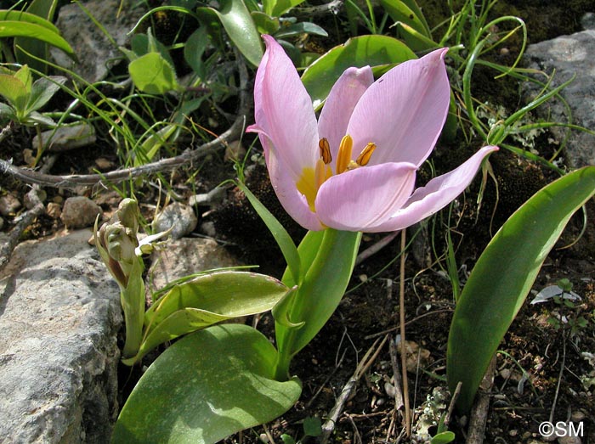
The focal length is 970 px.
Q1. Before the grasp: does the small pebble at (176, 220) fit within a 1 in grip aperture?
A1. yes

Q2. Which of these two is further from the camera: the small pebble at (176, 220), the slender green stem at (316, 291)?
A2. the small pebble

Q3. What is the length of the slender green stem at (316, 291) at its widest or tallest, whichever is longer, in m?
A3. approx. 0.040 m

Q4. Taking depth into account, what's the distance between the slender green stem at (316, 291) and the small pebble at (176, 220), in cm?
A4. approx. 7.5 cm

